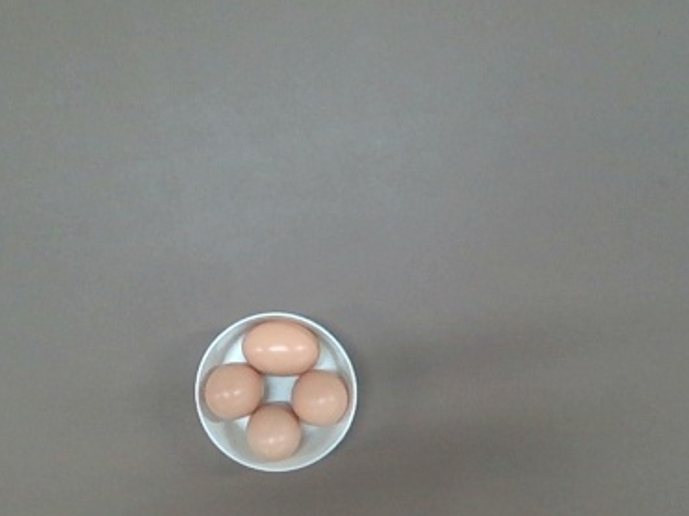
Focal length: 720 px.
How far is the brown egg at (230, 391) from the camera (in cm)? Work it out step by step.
Real size ≈ 4.2 cm
Edges: (205, 391), (262, 391)
Size in pixels = 262 − 205 = 57 px
Depth = focal length × real size ÷ size in pixels = 720 × 4.2 ÷ 57 = 53.1 cm
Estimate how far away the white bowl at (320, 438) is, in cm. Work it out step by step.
Real size ≈ 11.8 cm
Edges: (275, 312), (275, 470)
Size in pixels = 470 − 312 = 158 px
Depth = focal length × real size ÷ size in pixels = 720 × 11.8 ÷ 158 = 53.8 cm
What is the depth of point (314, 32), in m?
0.529
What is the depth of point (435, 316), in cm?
56.2
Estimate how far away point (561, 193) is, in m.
0.545
